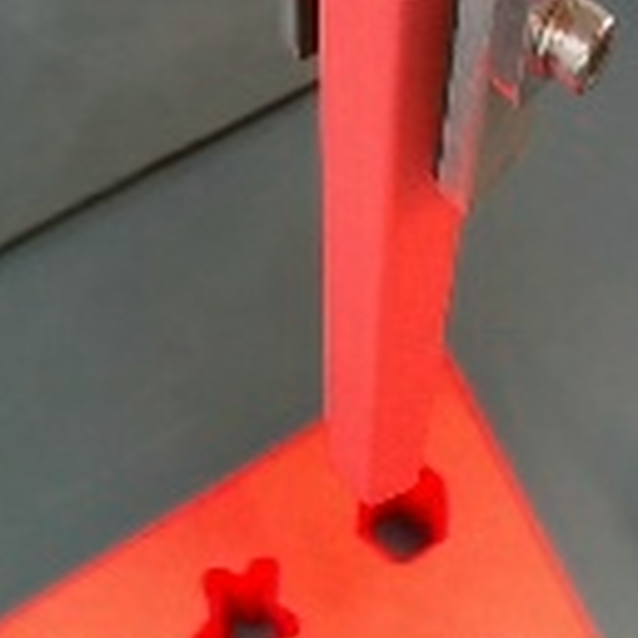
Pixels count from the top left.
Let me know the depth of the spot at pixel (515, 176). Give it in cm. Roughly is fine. 44 cm
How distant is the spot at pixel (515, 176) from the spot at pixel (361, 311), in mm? 286 mm
